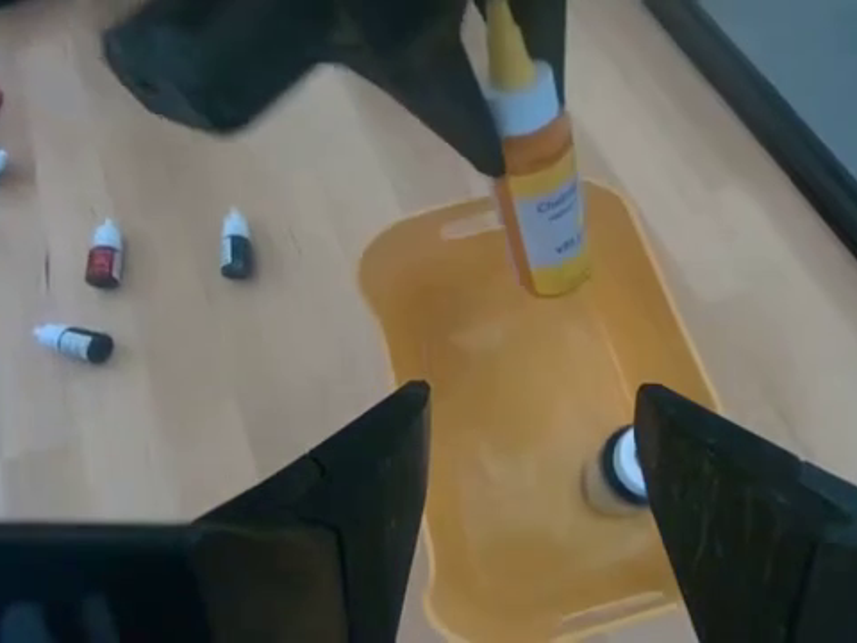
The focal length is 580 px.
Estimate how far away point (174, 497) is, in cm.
32.8
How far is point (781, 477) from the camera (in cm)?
6.9
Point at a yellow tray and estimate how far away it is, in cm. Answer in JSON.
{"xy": [550, 570], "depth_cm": 29.7}
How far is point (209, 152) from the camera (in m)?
0.42
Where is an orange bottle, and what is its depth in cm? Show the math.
Location: (538, 186)
Opposite edges: (503, 150), (573, 142)
Span in the image = √((573 − 503)² + (150 − 142)²) = 70 px
Real span ≈ 2.5 cm
Distance = focal length × real span ÷ span in the image = 580 × 2.5 ÷ 70 = 20.7 cm
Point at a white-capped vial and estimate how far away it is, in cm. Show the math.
Location: (77, 342)
Opposite edges: (34, 332), (112, 351)
Span in the image = √((112 − 34)² + (351 − 332)²) = 80 px
Real span ≈ 4.9 cm
Distance = focal length × real span ÷ span in the image = 580 × 4.9 ÷ 80 = 35.5 cm
